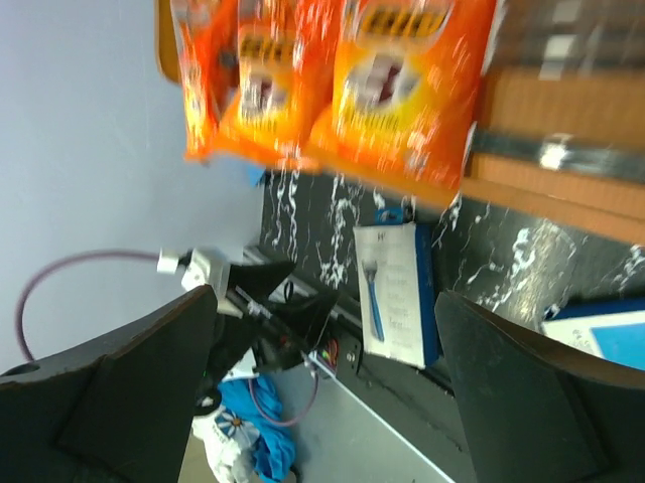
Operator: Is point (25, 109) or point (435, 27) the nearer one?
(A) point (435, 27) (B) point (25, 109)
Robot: A
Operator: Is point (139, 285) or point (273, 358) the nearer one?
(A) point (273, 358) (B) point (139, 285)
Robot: A
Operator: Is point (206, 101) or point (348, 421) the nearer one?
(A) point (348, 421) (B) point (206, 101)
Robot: B
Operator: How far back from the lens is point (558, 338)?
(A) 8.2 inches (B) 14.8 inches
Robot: B
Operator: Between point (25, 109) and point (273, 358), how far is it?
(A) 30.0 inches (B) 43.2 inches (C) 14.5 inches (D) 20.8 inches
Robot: D
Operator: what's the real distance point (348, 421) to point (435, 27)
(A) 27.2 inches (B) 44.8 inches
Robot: A
